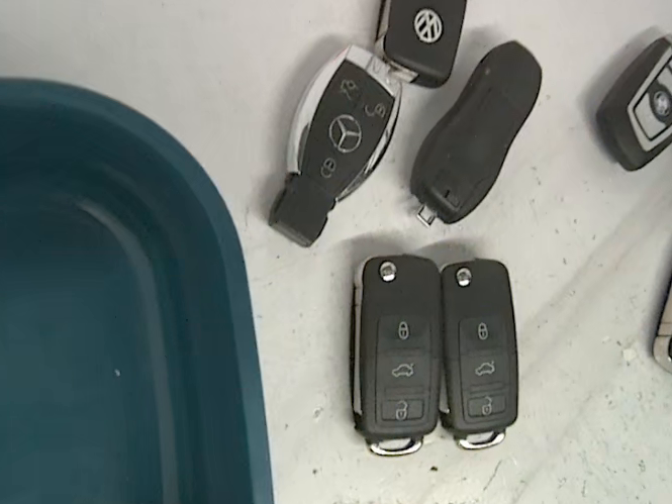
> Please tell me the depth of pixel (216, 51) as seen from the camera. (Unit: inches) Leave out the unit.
9.6
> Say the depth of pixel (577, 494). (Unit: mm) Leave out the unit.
298
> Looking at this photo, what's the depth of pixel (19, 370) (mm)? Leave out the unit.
210
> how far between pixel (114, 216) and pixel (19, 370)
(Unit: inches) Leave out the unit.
2.0
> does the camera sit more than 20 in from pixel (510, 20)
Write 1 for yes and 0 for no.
0
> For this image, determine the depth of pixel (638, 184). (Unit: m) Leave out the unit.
0.325
